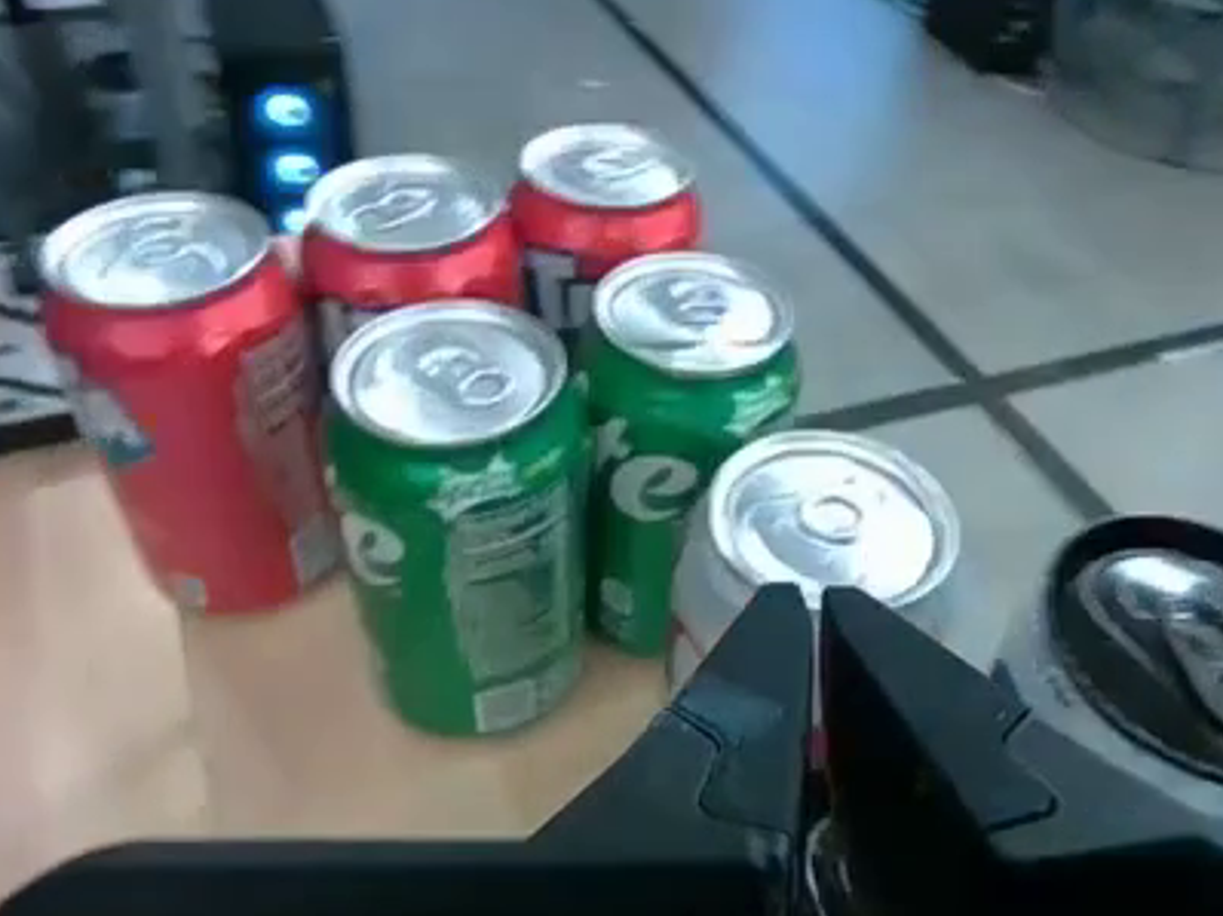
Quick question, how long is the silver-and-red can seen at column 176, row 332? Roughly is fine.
About 5in, I think.
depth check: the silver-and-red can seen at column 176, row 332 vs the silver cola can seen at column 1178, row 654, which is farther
The silver-and-red can.
